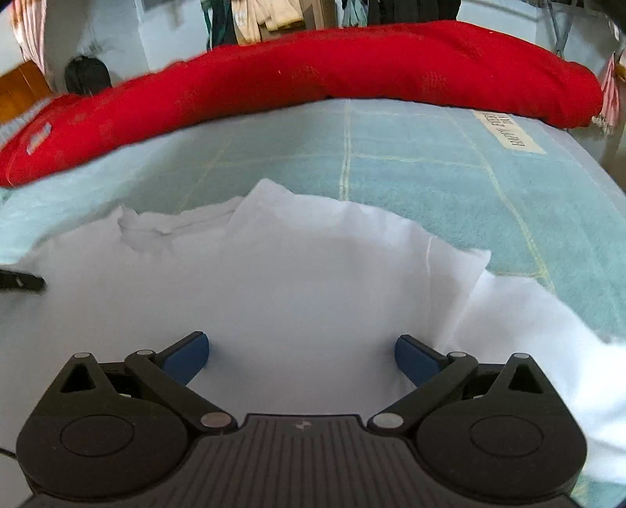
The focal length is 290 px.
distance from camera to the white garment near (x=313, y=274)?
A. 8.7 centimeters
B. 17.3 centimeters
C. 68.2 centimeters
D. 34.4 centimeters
B
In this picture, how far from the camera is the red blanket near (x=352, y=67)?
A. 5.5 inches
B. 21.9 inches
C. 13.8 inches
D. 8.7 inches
C
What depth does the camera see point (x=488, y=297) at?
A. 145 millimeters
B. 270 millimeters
A
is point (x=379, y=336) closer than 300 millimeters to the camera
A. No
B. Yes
B
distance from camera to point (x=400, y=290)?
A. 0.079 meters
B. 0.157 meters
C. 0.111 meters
B
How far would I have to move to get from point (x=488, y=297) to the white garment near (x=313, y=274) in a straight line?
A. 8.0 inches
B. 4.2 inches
B
